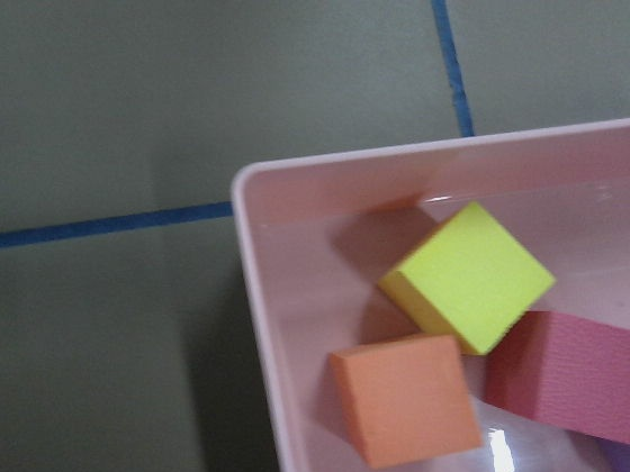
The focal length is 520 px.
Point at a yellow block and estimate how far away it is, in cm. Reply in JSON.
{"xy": [468, 281], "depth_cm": 29.1}
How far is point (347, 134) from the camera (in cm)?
36.0
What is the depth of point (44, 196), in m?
0.35
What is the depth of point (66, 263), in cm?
34.6
